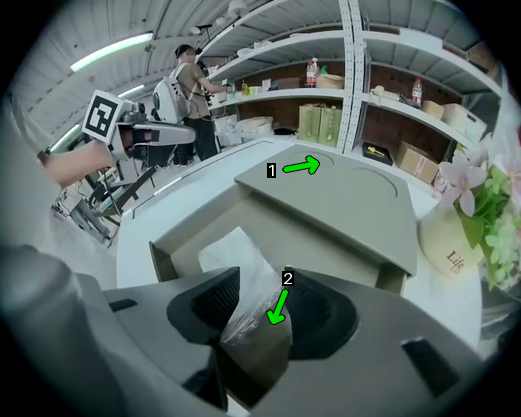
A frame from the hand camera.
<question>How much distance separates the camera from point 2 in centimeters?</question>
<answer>Roughly 8.8 cm from the viewpoint.</answer>
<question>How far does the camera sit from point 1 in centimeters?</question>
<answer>18.9 cm from the camera.</answer>
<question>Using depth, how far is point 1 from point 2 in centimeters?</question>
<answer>Best guess: 22.0 cm.</answer>
